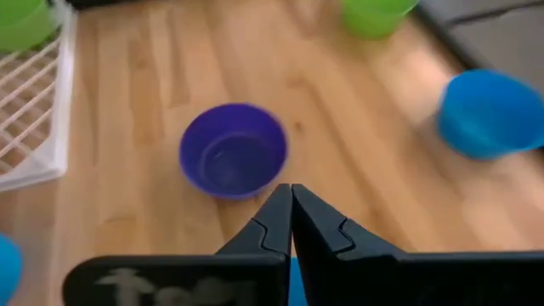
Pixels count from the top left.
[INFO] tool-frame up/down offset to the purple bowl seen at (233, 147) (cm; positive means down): 6
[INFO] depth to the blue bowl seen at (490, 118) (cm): 37
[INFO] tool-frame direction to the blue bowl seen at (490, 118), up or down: down
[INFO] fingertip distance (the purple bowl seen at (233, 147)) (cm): 25
